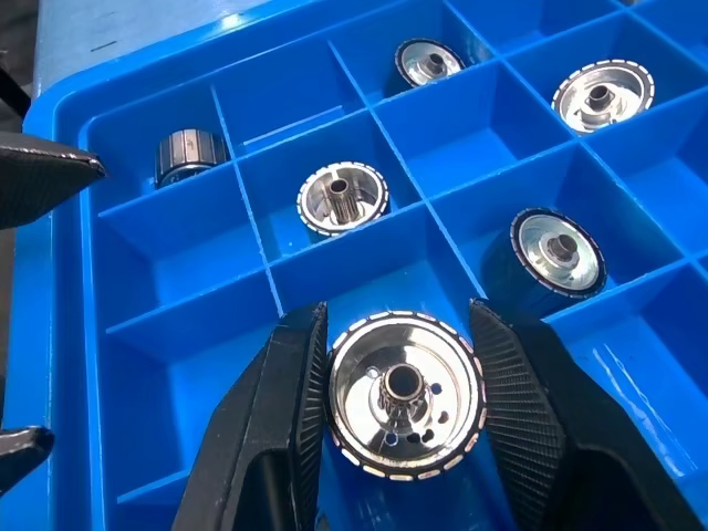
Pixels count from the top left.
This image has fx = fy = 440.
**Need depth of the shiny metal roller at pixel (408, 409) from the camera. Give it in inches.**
3.7 in

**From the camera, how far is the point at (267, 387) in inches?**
2.8 in

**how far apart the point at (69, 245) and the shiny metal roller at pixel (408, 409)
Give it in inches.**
4.4 in

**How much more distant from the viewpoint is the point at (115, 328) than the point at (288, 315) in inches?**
1.1 in

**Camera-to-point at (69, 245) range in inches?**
5.3 in

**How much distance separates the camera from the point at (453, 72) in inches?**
7.0 in

